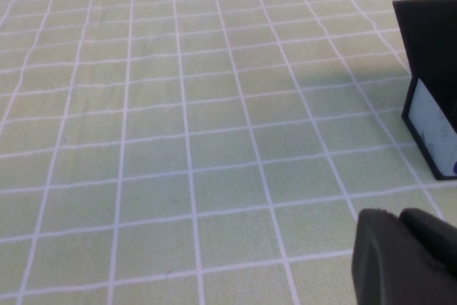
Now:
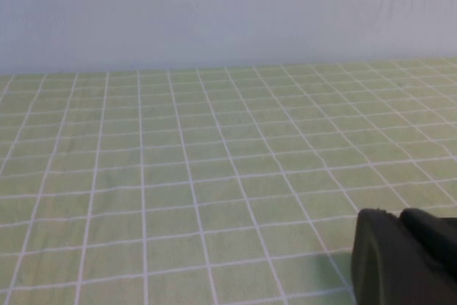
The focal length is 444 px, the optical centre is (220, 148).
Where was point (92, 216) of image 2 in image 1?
[130, 82]
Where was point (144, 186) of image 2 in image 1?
[180, 54]
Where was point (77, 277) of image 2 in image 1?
[120, 137]
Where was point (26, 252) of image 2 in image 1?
[68, 115]
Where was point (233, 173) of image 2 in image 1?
[273, 39]
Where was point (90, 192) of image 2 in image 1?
[126, 60]
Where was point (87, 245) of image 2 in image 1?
[127, 109]
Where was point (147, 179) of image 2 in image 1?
[184, 47]
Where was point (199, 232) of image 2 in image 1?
[239, 96]
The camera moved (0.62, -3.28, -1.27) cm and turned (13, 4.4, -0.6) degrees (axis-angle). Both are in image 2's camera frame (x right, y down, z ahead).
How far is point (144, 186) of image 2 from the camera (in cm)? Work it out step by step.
In image 1: (180, 54)
Lens distortion: small
With the camera's turn undone = (180, 54) rotated by (-13, -4.4, 0.6) degrees = (147, 155)
Parallax in y = 155 − 186 = -31 px
Pixels from centre = 155 − 148 = 7 px
Depth = (focal length × move down − pixels from centre × move ahead) ÷ parallax = (444 × (-3.28) − 7 × (-1.27)) ÷ (-31) = (-1456.32 − (-8.89)) ÷ (-31) = -1447.43 ÷ (-31) = 46.7 cm
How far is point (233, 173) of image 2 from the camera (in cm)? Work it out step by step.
In image 1: (273, 39)
Lens distortion: small
With the camera's turn undone = (273, 39) rotated by (-13, -4.4, 0.6) degrees = (238, 143)
Parallax in y = 143 − 173 = -30 px
Pixels from centre = 143 − 148 = -5 px
Depth = (focal length × move down − pixels from centre × move ahead) ÷ parallax = (444 × (-3.28) − (-5) × (-1.27)) ÷ (-30) = (-1456.32 − 6.35) ÷ (-30) = -1462.67 ÷ (-30) = 48.8 cm
